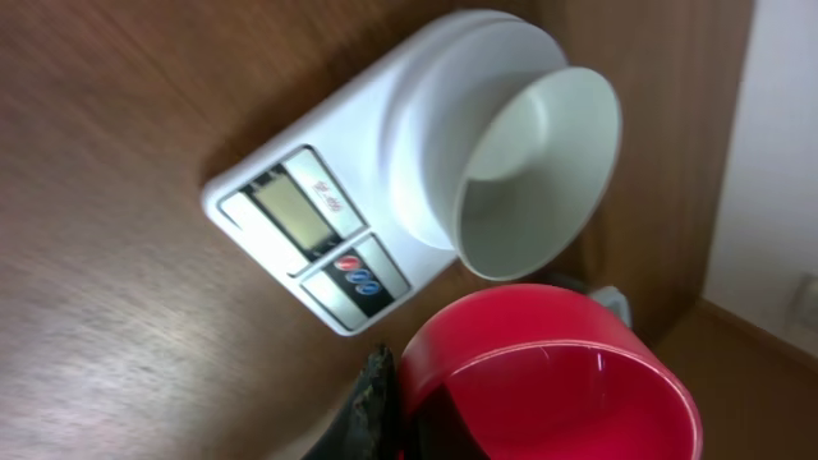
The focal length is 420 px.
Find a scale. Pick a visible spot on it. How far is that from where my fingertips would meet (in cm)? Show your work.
Where the fingertips would meet: pixel (405, 377), depth ≈ 9.5 cm
Scale: pixel (322, 205), depth ≈ 23.0 cm
Forward = object depth - fingertip depth = 23.0 - 9.5 = 13.5 cm
Right of the fingertips ≈ -4.7 cm
Down from the fingertips ≈ -4.8 cm
Straight-line distance = √(forward² + right² + down²) = √(13.5² + (-4.7)² + (-4.8)²) = 15.1 cm
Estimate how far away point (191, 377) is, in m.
0.260
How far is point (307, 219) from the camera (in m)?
0.231
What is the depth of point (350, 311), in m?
0.287
